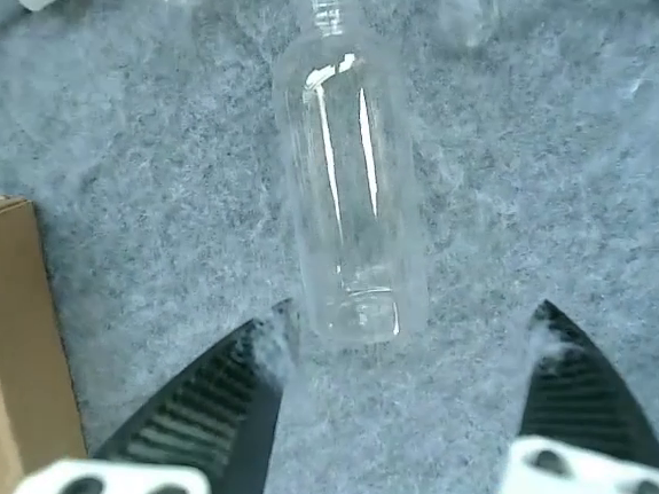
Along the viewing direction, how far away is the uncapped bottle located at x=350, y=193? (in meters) Roughly 0.187 m.
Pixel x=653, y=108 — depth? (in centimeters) Depth: 17.1 cm.
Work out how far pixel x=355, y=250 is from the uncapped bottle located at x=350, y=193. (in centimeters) My estimate is 2.2 cm.
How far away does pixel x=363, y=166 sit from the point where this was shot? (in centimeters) 18.4 cm.
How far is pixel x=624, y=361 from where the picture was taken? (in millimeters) Approximately 199 mm.
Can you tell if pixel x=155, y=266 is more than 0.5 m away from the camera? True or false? False
